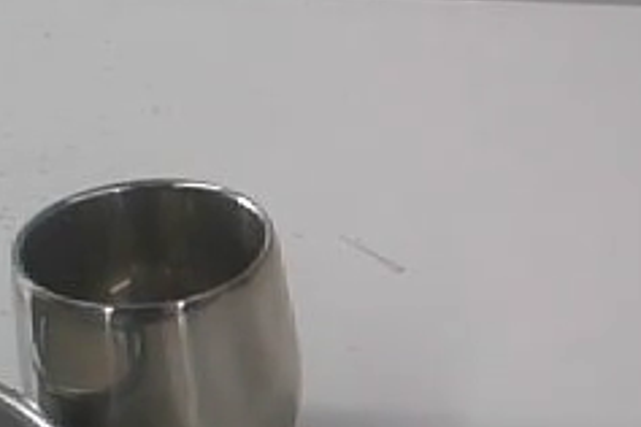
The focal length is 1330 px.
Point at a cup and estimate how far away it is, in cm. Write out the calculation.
Location: (155, 328)
Endpoints: (21, 368), (292, 332)
Size in the image = √((292 - 21)² + (368 - 332)²) = 273 px
True size ≈ 7.5 cm
Distance from the camera = focal length × true size / size in the image = 1330 × 7.5 / 273 = 36.5 cm
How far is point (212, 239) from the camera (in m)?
0.402
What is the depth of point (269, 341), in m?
0.376
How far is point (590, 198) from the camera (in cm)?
55.5
